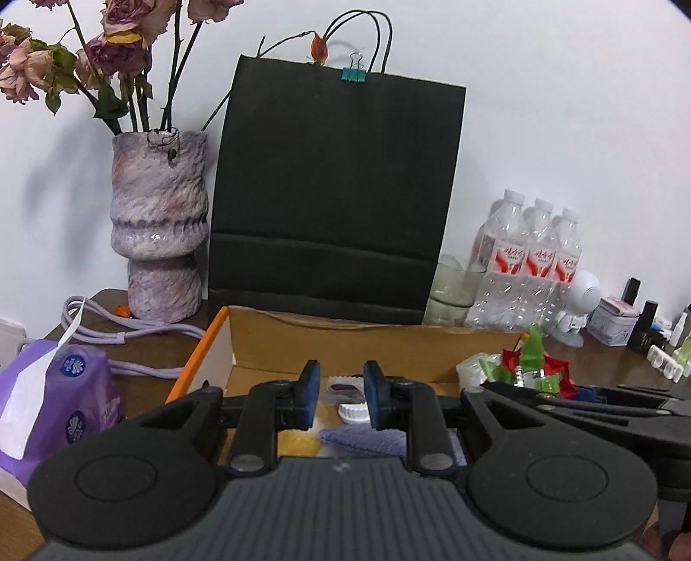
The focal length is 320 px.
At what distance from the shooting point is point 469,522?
4.0 centimetres

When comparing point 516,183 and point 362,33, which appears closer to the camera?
point 362,33

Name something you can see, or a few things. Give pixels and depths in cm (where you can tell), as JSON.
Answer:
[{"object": "purple cloth", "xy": [367, 437], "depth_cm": 16.9}, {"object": "purple tissue pack", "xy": [56, 409]}, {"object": "orange-rimmed cardboard box", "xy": [276, 340], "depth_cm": 31.4}, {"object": "white-capped bottle", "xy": [354, 414], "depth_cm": 26.5}, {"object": "black paper bag", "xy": [337, 194], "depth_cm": 33.0}]

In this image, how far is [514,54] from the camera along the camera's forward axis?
35.4cm

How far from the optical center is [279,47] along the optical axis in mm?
339

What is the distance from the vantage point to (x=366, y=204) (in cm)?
33.4

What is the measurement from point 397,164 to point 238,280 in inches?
8.46

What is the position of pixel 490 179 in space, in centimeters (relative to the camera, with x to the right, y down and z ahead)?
(22.7, -16.9, 43.8)

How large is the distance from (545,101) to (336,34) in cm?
34.8

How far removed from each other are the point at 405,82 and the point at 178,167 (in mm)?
265

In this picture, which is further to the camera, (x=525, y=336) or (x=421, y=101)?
(x=525, y=336)

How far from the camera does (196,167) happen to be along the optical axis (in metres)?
0.329

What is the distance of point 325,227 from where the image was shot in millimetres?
341

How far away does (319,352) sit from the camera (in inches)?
12.66

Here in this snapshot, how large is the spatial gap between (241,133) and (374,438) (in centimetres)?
30.2

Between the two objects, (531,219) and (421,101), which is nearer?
(421,101)

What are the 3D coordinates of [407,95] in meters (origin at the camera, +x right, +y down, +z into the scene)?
(0.068, -0.207, 0.294)

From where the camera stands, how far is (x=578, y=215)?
0.423 m
